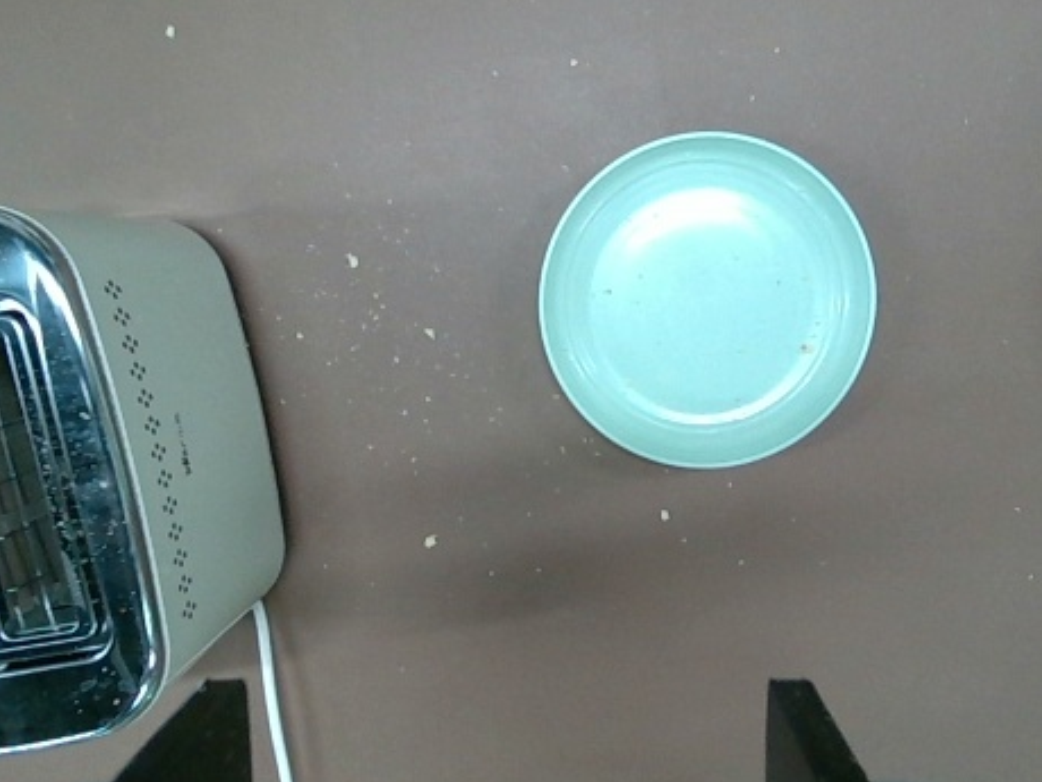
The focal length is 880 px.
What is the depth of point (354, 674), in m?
0.585
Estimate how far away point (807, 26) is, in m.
0.524
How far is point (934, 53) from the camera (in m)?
0.524
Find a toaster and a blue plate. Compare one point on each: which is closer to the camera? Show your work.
Toaster: at (57, 520), depth ≈ 38.7 cm
Blue plate: at (707, 282), depth ≈ 53.9 cm
Comparison: 38.7 < 53.9
Closer: toaster
